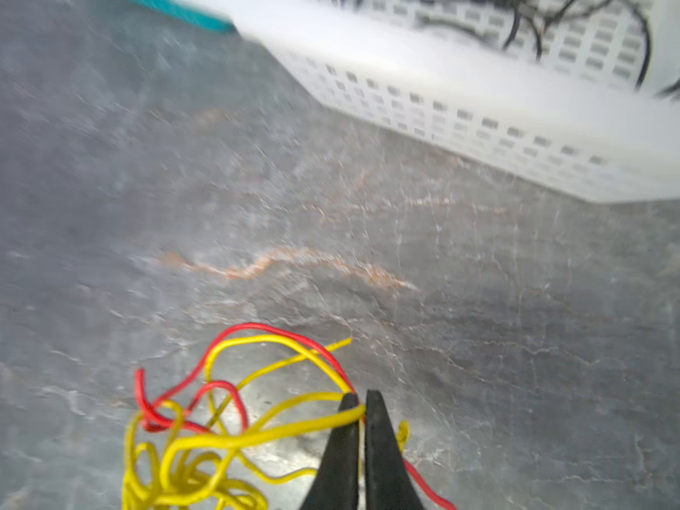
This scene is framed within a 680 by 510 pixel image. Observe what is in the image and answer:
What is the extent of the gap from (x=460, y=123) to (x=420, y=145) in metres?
0.058

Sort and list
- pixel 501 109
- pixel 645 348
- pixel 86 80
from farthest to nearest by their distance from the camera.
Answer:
pixel 86 80 > pixel 645 348 > pixel 501 109

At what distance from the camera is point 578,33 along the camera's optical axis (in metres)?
0.162

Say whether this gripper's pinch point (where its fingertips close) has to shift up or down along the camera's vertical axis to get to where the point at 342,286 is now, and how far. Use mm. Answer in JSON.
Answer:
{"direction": "up", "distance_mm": 29}

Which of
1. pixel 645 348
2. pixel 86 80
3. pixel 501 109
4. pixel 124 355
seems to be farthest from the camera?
pixel 86 80

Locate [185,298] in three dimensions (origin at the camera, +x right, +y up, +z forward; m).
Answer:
(-0.100, -0.026, 0.195)

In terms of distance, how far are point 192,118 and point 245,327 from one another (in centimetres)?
15.1

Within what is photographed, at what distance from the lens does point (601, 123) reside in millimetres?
62

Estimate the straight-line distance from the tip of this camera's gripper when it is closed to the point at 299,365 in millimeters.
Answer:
84

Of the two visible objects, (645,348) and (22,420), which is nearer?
(645,348)

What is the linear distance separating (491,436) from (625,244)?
123mm

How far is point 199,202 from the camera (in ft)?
0.671

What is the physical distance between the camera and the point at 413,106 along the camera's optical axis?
0.127m

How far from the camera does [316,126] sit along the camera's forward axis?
19.6cm

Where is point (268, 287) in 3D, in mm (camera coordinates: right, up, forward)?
(-44, -19, 184)

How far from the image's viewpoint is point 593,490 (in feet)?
0.443

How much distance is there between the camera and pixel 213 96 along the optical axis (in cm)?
21.7

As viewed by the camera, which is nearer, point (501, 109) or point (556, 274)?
point (501, 109)

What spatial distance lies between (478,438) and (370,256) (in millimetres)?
108

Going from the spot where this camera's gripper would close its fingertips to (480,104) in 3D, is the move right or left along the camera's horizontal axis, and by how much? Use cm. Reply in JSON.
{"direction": "right", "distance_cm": 3.0}

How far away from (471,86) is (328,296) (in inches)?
5.13

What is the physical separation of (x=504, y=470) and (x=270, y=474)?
0.409ft

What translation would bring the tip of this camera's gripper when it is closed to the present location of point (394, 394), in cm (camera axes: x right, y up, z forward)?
(2.5, -2.5, 6.4)

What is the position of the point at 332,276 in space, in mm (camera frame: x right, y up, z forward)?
(-4, -12, 177)

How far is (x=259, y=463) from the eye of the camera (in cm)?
16.9

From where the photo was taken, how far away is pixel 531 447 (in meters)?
0.143

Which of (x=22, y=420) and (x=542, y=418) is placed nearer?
(x=542, y=418)
